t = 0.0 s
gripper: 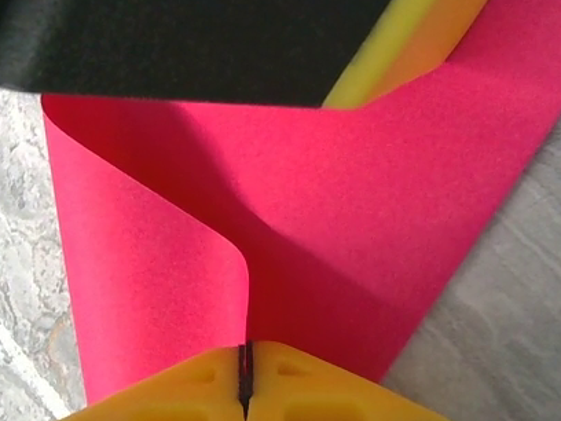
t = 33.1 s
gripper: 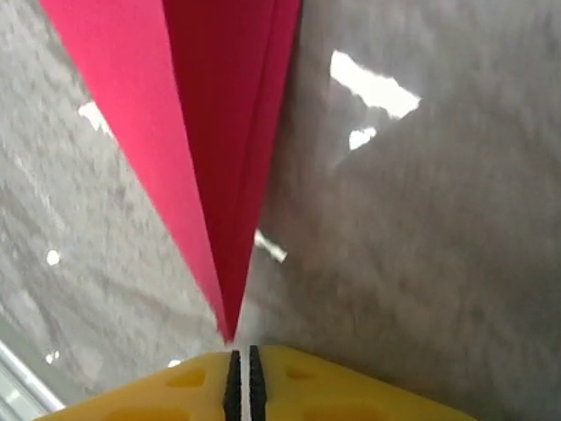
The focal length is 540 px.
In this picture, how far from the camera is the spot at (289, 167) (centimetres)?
Around 8cm

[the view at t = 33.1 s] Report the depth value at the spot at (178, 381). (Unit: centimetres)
Around 8cm

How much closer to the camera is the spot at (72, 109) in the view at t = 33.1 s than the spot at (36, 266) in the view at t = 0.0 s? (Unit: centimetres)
4cm

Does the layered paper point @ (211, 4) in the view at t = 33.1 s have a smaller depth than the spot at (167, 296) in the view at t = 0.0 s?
Yes

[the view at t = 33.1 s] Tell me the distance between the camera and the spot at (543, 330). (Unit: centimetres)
Around 7cm

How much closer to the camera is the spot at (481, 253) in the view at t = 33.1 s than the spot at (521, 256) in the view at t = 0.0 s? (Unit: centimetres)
2cm

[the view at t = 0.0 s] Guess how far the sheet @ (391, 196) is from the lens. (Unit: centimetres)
Around 9cm

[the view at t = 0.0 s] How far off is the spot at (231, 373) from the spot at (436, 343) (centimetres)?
Around 4cm

